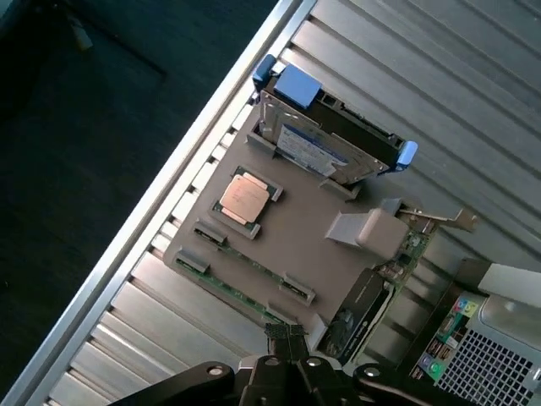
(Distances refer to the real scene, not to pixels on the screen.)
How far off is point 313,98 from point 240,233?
7.41 inches

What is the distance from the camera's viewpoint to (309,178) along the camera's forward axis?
0.370 m

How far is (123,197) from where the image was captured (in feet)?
3.957

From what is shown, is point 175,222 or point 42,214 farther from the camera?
point 42,214

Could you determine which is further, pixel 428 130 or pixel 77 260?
pixel 77 260

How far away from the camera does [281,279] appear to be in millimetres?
353

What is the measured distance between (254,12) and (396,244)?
129.9cm

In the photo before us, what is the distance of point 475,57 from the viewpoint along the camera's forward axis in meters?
0.390

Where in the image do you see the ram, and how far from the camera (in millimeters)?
(237, 293), 351 millimeters

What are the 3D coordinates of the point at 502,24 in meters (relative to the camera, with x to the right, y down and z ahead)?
(0.278, -0.218, 0.393)

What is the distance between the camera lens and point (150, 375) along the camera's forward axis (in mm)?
365

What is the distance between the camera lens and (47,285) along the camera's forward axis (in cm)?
118.1

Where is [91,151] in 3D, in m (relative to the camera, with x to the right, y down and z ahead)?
(-0.655, -0.202, 1.215)

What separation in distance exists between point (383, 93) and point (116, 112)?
3.662 ft

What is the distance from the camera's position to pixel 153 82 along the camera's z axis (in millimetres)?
1236

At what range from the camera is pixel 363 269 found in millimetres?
366

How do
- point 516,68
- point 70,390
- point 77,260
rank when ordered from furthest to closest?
point 77,260 > point 516,68 > point 70,390

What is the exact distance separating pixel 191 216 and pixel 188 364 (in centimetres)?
16.5
